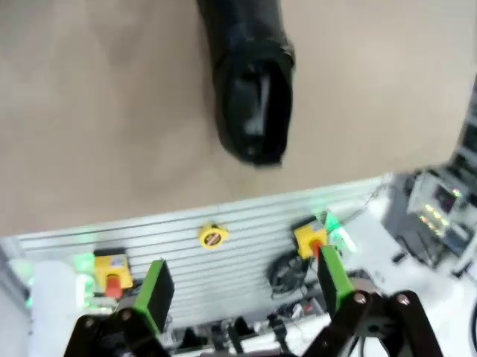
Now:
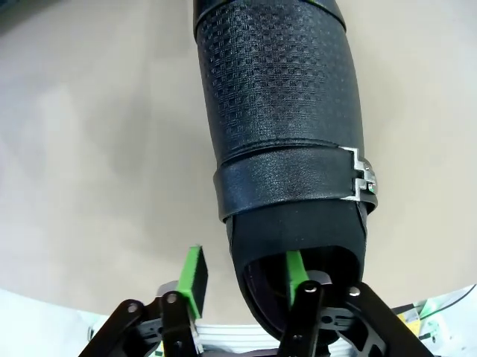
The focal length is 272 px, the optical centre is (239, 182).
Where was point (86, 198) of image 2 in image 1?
[79, 90]
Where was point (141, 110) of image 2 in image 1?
[146, 20]
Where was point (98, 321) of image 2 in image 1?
[36, 271]
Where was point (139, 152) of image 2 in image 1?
[137, 49]
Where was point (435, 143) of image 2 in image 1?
[325, 60]
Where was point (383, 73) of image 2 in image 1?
[295, 15]
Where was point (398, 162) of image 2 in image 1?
[302, 69]
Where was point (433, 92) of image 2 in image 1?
[324, 30]
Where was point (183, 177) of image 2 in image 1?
[166, 68]
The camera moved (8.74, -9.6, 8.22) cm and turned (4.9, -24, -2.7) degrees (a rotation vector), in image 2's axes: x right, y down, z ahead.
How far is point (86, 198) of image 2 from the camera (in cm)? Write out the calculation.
Match in image 1: (79, 90)
Lens distortion: too large to triangulate
Depth by eye ≈ 22.1 cm
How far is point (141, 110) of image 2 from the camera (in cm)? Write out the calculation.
Match in image 1: (146, 20)
Lens distortion: too large to triangulate
Depth by eye ≈ 18.1 cm
